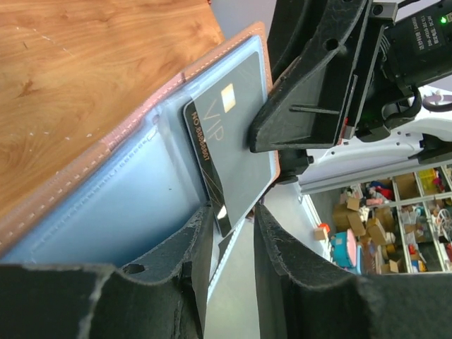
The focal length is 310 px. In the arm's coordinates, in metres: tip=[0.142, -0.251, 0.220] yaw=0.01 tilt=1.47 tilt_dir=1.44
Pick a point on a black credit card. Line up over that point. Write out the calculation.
Black credit card: pixel (231, 148)
Going straight down, the gripper lands at: (27, 261)
Offset right in the image ~ -0.016 m, ignoring height (the point only appears right of the landing spot because of the viewpoint)
Offset up in the image ~ 0.023 m
Image right, in the arm's axes = (cos(yaw), sin(yaw)) = (cos(0.01), sin(0.01)) = (1.000, 0.010)
Image up, in the arm's axes = (-sin(yaw), cos(yaw)) = (-0.010, 1.000)
Move = offset right * image right + offset up * image up = -0.016 * (1.000, 0.010) + 0.023 * (-0.010, 1.000) = (-0.016, 0.023) m
Goal = tip + move = (0.142, -0.251) + (-0.016, 0.023) = (0.126, -0.228) m
Length of the move = sqrt((-0.016)**2 + 0.023**2) = 0.028 m
Lined up before moving (within 0.02 m)? 0.028 >= 0.02, so no
